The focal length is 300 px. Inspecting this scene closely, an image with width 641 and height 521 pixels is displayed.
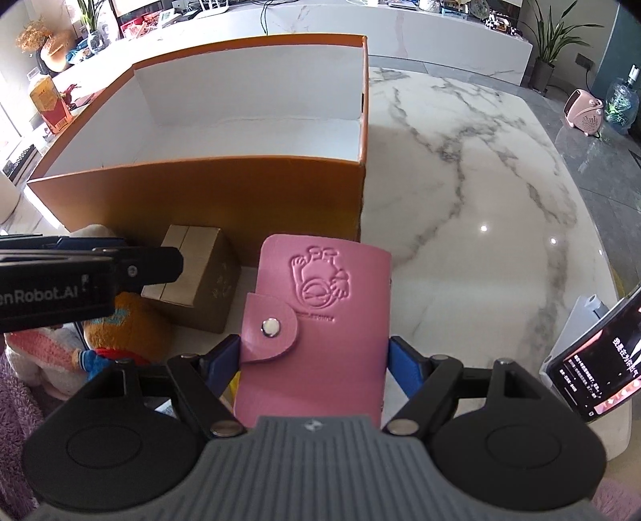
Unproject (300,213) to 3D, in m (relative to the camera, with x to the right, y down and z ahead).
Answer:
(-0.010, -0.034, 0.175)

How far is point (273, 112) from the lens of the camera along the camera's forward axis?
13.09 inches

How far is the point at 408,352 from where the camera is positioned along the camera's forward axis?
0.115 metres

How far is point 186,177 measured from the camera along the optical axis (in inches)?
6.11

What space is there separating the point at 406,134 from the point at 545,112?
150.2cm

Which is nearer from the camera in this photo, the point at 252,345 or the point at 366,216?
the point at 252,345

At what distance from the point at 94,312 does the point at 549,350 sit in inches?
12.11

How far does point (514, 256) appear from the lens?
0.784 ft

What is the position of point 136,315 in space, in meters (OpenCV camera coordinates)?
(-0.123, 0.030, 0.178)

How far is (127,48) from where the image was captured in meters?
1.176

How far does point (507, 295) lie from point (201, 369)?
0.793 feet

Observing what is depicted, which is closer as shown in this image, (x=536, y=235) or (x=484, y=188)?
(x=536, y=235)

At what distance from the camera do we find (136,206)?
18.2 centimetres

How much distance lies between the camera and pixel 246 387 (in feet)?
0.402

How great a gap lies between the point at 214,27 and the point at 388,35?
92.9cm

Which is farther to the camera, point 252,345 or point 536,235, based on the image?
point 536,235

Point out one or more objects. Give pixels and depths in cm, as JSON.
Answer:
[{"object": "white marble bench", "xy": [460, 200], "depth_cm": 27.1}, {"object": "pink leather card wallet", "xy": [320, 320], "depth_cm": 13.1}]

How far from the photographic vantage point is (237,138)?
12.93 inches
